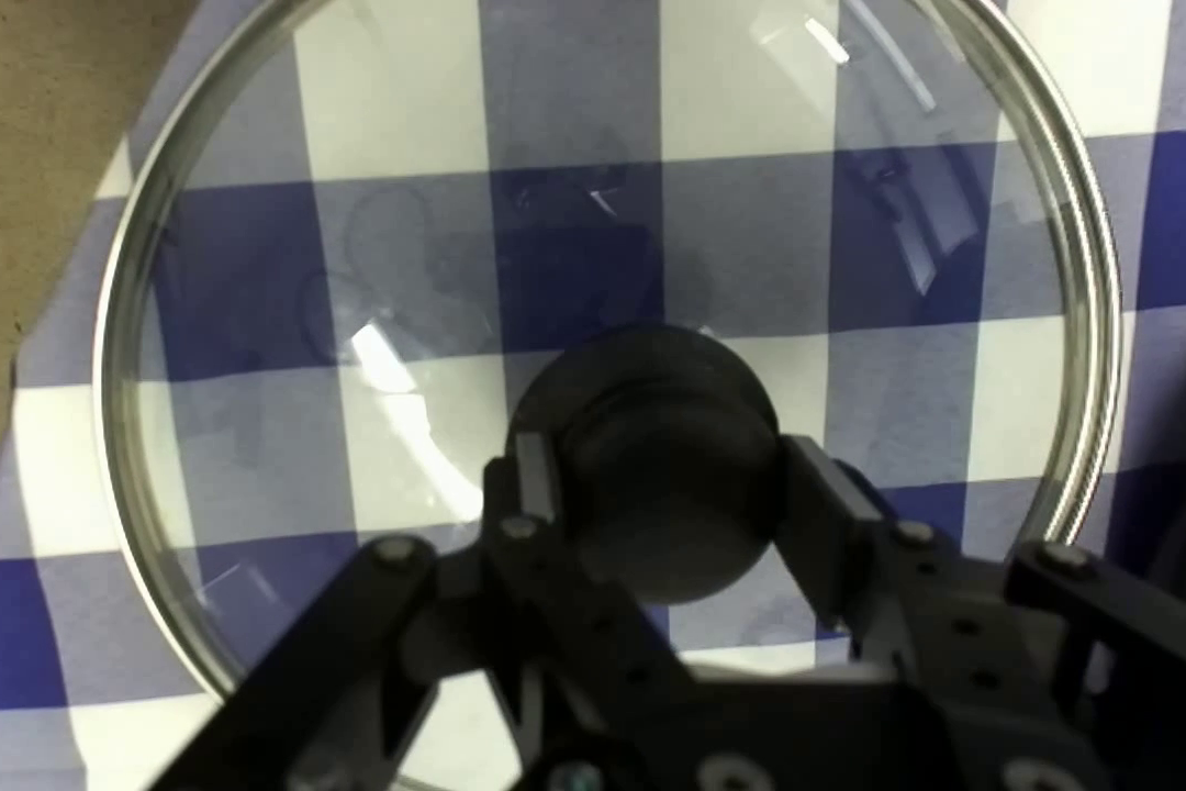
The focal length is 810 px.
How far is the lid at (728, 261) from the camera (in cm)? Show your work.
Real size ≈ 24.0 cm
Edges: (97, 375), (1098, 196)
Apparent size = √((1098 − 97)² + (375 − 196)²) = 1017 px
Distance from the camera = focal length × real size ÷ apparent size = 810 × 24.0 ÷ 1017 = 19.1 cm
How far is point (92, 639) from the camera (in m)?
0.21
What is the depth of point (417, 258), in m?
0.19
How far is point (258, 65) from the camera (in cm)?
17.6
